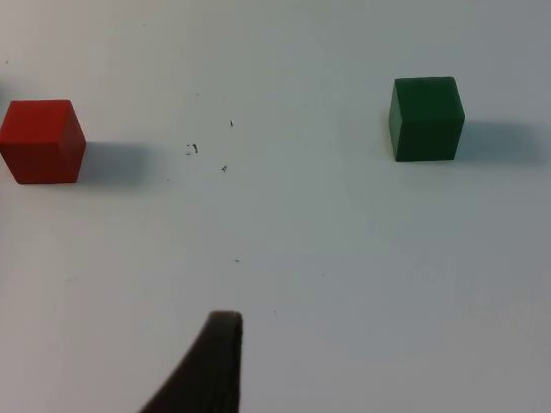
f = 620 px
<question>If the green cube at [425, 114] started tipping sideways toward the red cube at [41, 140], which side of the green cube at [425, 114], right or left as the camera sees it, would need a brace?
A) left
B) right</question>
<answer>A</answer>
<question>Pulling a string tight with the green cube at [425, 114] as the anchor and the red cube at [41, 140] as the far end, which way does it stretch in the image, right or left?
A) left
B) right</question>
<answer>A</answer>
